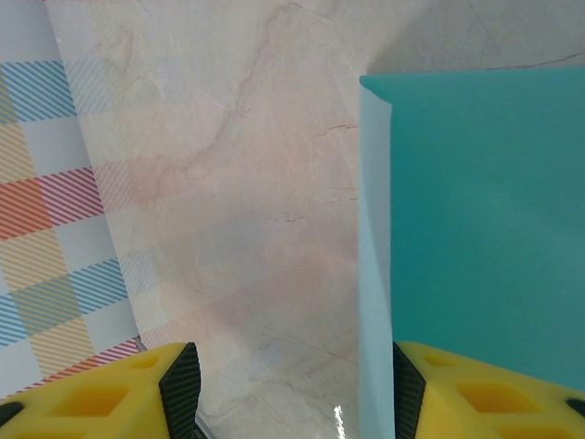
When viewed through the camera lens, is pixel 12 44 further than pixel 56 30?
Yes

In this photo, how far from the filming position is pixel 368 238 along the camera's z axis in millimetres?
167

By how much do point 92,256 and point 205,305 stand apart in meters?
0.425

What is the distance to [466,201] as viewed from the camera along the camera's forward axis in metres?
0.126

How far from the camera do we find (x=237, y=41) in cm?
20.0

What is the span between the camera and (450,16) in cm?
11.4

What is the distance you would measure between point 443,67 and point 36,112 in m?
0.670

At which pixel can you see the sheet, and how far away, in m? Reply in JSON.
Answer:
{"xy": [481, 228], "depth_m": 0.125}

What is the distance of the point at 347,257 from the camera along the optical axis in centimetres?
18.3

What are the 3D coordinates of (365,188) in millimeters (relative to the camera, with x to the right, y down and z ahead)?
(31, -13, 161)

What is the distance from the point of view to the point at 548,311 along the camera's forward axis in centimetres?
11.7

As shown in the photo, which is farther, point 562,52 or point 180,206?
point 180,206

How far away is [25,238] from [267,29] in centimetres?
61.8

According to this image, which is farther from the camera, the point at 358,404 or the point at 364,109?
the point at 358,404

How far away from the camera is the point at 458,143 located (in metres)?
0.123

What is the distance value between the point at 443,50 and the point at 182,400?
123 mm

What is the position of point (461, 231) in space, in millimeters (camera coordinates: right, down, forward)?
(58, 4, 131)

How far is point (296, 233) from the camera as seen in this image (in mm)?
210
